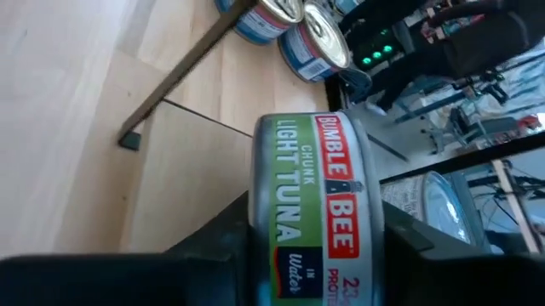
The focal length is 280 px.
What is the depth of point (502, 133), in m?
3.315
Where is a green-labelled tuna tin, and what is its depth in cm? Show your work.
Pixel: (317, 219)
Edge pixels: (249, 209), (381, 209)
Size in pixels = 381 - 249 = 132 px
True size ≈ 3.5 cm
Distance from the camera = focal length · true size / size in pixels = 280 · 3.5 / 132 = 7.4 cm
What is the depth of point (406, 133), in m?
3.350
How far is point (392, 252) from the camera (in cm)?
6.9
